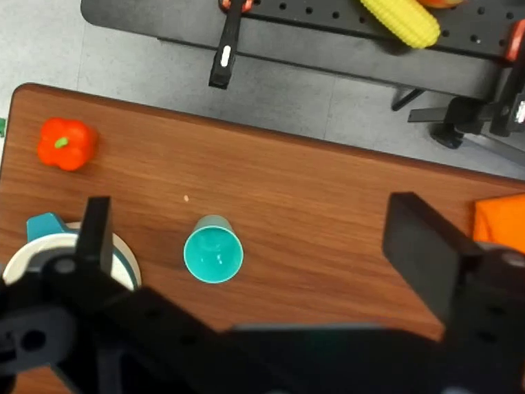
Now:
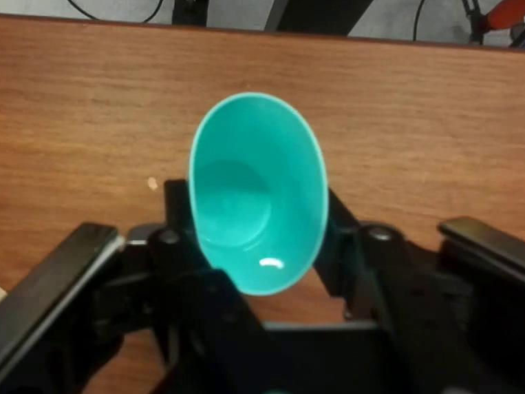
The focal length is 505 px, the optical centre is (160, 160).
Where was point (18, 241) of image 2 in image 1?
[125, 216]
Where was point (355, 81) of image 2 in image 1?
[288, 162]
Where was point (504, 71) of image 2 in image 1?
[361, 166]
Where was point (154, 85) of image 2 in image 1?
[193, 152]
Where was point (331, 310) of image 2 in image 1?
[257, 262]
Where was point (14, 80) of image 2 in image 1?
[126, 141]
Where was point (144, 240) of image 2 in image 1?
on the gripper
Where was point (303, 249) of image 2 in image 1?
[238, 252]
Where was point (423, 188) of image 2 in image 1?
[308, 216]
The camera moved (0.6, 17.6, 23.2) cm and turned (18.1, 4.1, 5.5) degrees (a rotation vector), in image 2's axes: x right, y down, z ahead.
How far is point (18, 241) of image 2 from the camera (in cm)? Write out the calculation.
Match in image 1: (125, 216)
Lens distortion: small
With the camera's turn undone = (125, 216) rotated by (-18.1, -4.1, -5.5) degrees = (98, 396)
Parallax in y = 396 − 241 = 155 px
Pixels from centre = 396 − 160 = 236 px
Depth = (focal length × move down − pixels from centre × move ahead) ÷ parallax = (505 × 17.6 − 236 × 23.2) ÷ 155 = (8888 − 5475.2) ÷ 155 = 3412.8 ÷ 155 = 22.0 cm
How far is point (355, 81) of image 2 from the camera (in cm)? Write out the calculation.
Match in image 1: (288, 162)
Lens distortion: small
With the camera's turn undone = (288, 162) rotated by (-18.1, -4.1, -5.5) degrees = (263, 314)
Parallax in y = 314 − 81 = 233 px
Pixels from centre = 314 − 160 = 154 px
Depth = (focal length × move down − pixels from centre × move ahead) ÷ parallax = (505 × 17.6 − 154 × 23.2) ÷ 233 = (8888 − 3572.8) ÷ 233 = 5315.2 ÷ 233 = 22.8 cm
